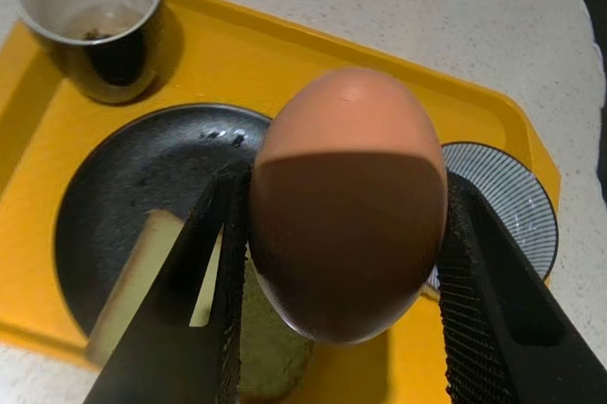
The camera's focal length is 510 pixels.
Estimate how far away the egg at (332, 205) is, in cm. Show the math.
True span: about 4.2 cm
Endpoints: (250, 205), (447, 205)
Span in pixels = 447 - 250 = 197 px
Depth = focal length * true span / span in pixels = 510 * 4.2 / 197 = 10.9 cm
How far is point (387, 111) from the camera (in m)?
0.11
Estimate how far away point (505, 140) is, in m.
0.40
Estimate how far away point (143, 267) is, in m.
0.32
